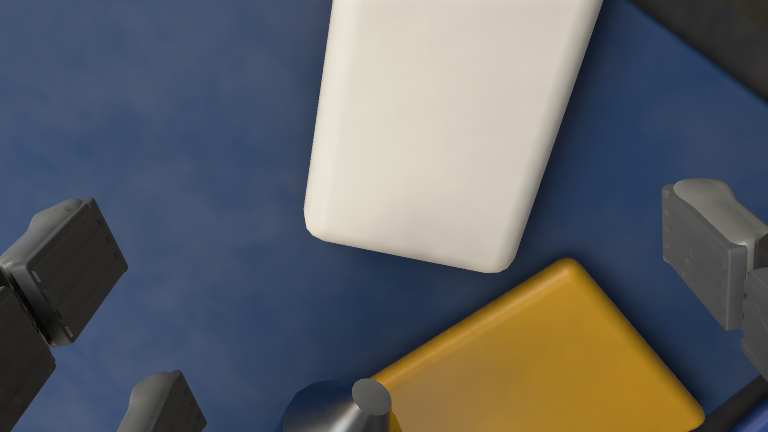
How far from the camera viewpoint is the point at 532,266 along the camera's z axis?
0.989 feet

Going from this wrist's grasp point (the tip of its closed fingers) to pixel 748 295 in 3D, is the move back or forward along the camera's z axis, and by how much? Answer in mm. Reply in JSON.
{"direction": "back", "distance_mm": 43}

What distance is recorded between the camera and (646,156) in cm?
27.0

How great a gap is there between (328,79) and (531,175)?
0.091 metres

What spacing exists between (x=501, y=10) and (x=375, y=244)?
0.112 metres

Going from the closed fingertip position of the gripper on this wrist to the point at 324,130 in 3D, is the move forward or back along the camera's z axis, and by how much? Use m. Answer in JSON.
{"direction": "forward", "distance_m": 0.098}

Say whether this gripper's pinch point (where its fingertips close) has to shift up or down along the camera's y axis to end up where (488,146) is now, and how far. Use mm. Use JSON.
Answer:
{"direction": "up", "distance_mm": 42}

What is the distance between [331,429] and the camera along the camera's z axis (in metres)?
0.223

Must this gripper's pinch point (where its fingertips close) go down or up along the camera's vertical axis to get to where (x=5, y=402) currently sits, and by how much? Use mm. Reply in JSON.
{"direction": "down", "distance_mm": 18}

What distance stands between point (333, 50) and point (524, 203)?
3.97 inches

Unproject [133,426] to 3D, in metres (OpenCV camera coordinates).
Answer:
(-0.061, 0.052, 0.150)

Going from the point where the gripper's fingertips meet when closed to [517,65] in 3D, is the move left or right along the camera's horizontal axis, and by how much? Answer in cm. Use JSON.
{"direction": "right", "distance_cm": 4.7}

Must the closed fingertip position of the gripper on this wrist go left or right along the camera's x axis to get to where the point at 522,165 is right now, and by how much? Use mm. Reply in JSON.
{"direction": "right", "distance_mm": 53}

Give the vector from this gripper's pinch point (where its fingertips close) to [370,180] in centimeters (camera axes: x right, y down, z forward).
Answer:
(-0.9, -2.9, 10.5)

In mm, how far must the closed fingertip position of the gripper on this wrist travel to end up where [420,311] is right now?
170

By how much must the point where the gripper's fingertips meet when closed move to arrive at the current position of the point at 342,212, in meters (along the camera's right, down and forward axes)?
(-0.022, -0.016, 0.113)

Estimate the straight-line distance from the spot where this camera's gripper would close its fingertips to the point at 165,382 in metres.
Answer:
0.069

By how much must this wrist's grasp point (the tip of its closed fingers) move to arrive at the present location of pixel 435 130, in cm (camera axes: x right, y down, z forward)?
(1.7, -4.8, 9.2)

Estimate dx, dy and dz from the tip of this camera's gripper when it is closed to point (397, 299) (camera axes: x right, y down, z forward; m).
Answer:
(0.003, 0.029, 0.163)

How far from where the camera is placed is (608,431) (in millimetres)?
329
